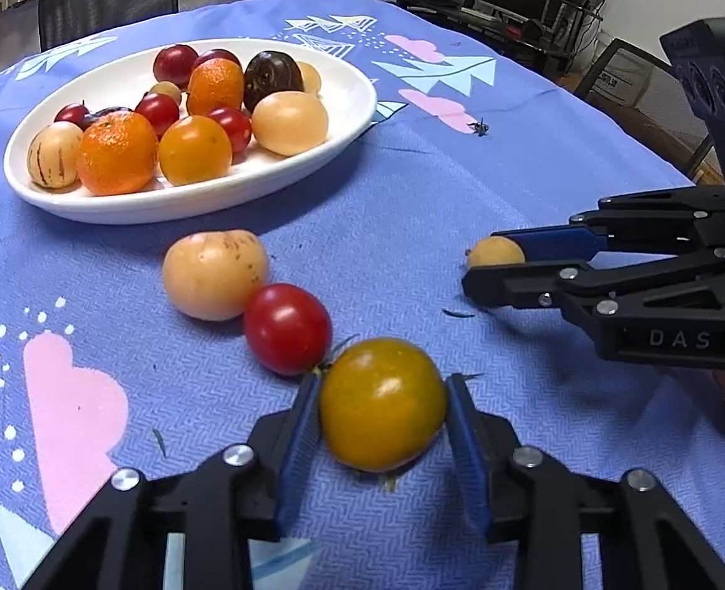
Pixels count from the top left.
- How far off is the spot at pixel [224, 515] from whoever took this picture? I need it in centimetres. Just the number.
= 5.9
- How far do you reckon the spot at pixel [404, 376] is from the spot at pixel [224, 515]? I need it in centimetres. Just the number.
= 6.1
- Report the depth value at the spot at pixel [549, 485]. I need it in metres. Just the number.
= 0.063
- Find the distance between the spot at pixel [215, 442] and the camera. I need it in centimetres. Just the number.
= 11.6
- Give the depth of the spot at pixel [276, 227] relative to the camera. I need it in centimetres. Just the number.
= 18.0
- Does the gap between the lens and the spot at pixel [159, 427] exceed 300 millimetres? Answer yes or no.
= No.
